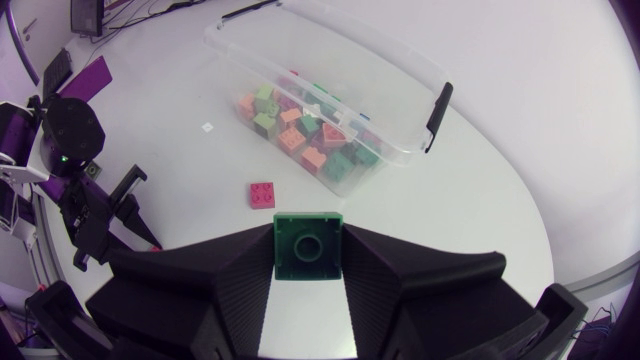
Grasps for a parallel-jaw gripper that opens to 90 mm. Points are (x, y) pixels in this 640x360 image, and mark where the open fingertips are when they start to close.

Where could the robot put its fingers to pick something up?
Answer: [[238, 182], [290, 211]]

